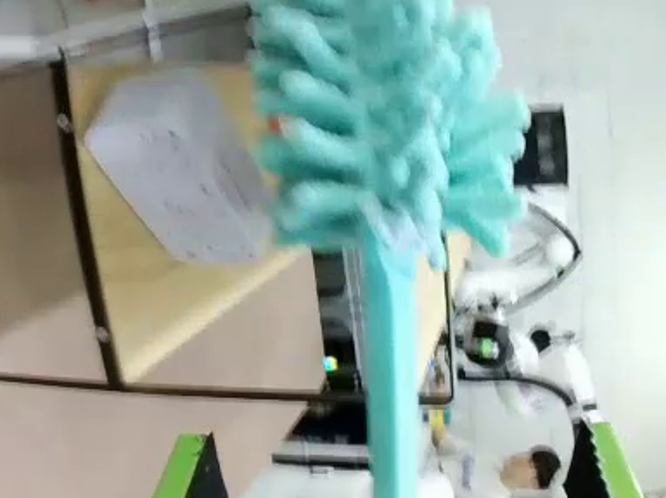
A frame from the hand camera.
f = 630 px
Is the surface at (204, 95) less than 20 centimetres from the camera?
no
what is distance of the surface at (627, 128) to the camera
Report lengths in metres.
Looks like 3.273 metres.
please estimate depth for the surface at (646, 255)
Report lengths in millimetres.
Somewhere near 3383 millimetres.
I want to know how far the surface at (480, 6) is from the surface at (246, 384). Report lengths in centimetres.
Somewhere around 315.1 centimetres.
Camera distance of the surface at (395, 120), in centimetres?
The depth is 16.8 centimetres.
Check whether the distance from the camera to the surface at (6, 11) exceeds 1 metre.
yes
